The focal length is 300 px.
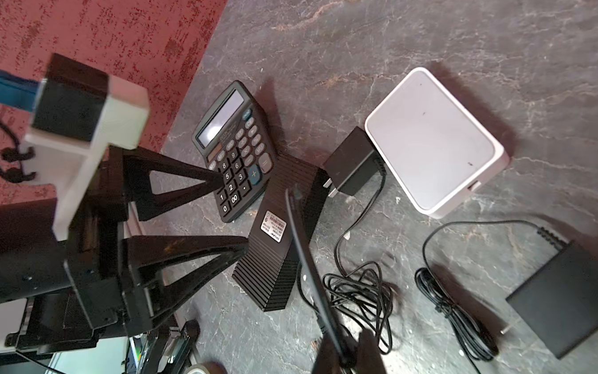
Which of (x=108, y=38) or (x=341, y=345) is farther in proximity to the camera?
(x=108, y=38)

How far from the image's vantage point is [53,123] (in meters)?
0.17

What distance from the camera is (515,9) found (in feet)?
0.68

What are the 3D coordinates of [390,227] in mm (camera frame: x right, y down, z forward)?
(79, 32, 248)

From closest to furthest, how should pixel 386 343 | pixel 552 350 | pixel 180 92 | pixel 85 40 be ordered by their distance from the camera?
pixel 552 350 → pixel 386 343 → pixel 85 40 → pixel 180 92

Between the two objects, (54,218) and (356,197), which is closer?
(54,218)

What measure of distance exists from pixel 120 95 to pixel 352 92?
0.21 meters

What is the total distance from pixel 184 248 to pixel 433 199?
0.17 metres

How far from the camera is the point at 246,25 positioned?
20.85 inches

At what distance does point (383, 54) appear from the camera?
0.29 metres

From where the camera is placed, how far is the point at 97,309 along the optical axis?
206 millimetres

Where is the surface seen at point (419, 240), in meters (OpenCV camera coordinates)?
(0.096, 0.040, 0.227)

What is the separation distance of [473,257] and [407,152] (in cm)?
8.6

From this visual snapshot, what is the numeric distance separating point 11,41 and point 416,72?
643mm

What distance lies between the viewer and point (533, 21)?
197mm

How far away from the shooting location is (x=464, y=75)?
0.746 feet

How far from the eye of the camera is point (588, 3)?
0.571ft

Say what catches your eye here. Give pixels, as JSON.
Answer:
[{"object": "thin black cable", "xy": [339, 254]}]
